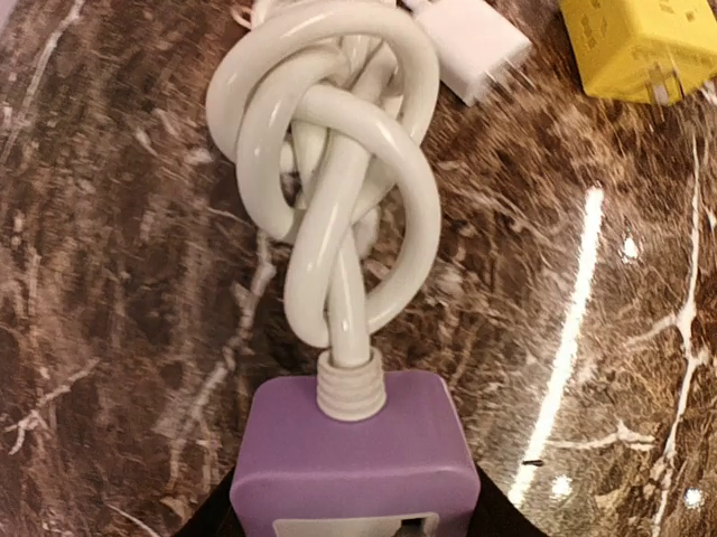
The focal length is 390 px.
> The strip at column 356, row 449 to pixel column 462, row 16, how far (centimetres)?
16.9 centimeters
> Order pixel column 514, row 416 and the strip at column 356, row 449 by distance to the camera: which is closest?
the strip at column 356, row 449
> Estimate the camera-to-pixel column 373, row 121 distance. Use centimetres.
6.9 centimeters
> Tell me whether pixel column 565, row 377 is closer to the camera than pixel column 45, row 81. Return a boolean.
true
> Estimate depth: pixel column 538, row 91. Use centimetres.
15.8 centimeters
